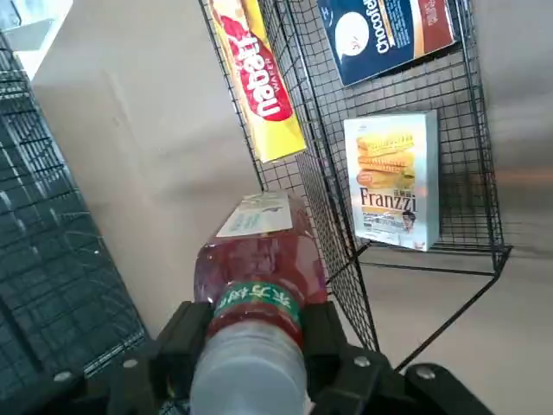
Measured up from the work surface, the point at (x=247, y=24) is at 22 cm.
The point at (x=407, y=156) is 5 cm above the work surface.
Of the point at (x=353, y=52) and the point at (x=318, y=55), the point at (x=318, y=55) is lower.
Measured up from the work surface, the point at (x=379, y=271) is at 0 cm.
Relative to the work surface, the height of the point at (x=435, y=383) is 33 cm.
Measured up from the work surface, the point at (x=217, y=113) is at 0 cm.
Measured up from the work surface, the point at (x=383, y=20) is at 6 cm.
